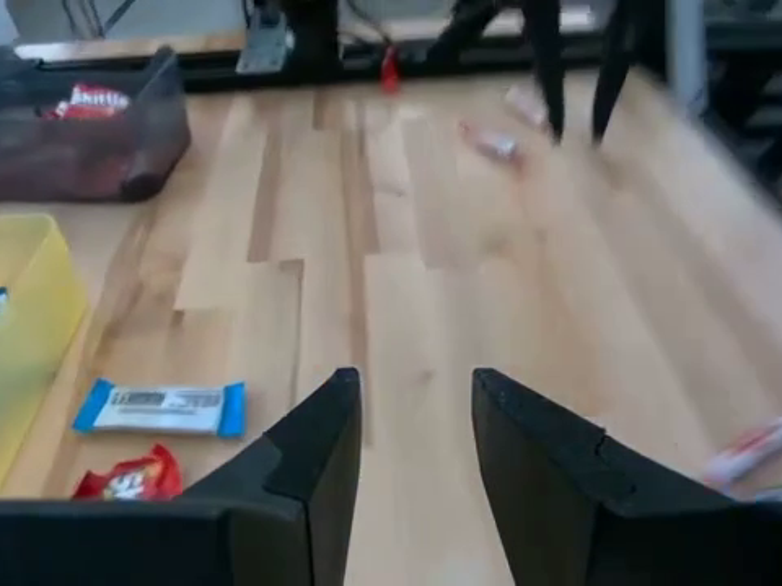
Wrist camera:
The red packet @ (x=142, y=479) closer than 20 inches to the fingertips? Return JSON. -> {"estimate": true}
